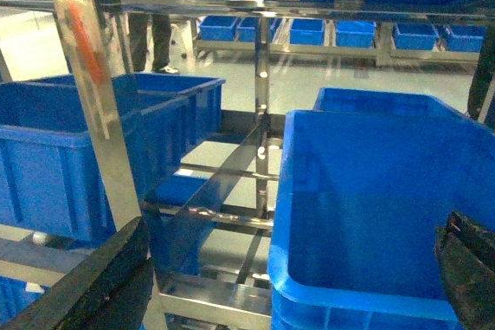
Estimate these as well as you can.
### How far are you from the blue tray at pixel (383, 286)? Measure from the fingertips.
Options: 0.206 metres | 0.424 metres
0.424 metres

